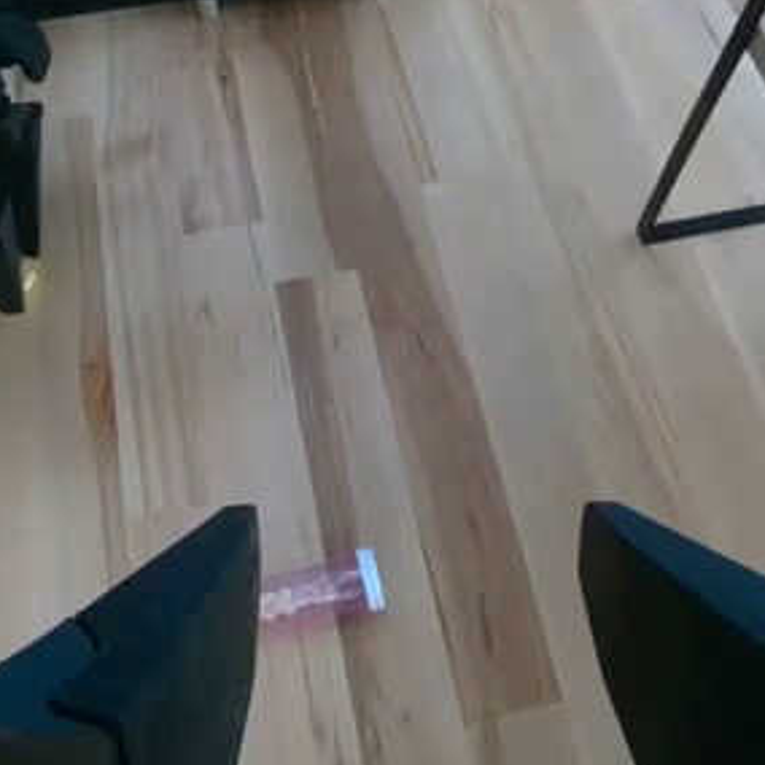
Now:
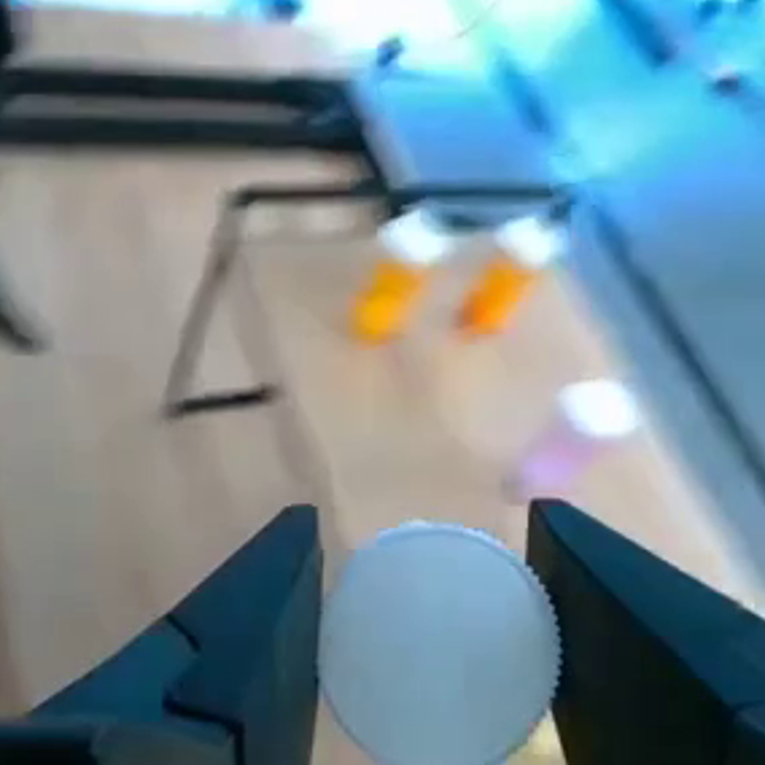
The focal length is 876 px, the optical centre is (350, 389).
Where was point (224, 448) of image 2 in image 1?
[713, 275]
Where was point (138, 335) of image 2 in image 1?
[587, 154]
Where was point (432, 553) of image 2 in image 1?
moved
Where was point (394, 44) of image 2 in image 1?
out of view
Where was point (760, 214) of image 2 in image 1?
out of view
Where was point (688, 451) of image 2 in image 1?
out of view
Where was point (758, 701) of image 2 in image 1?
on the gripper
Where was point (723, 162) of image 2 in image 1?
out of view
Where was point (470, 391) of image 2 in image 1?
out of view
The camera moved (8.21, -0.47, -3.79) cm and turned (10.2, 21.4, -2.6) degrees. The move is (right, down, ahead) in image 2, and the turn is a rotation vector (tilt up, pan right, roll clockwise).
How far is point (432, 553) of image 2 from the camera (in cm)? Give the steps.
Match in image 1: it moved, so can't triangulate
Estimated depth ≈ 9.4 cm
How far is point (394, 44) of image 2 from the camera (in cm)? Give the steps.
Match in image 1: out of view, so can't triangulate
Estimated depth ≈ 245.9 cm
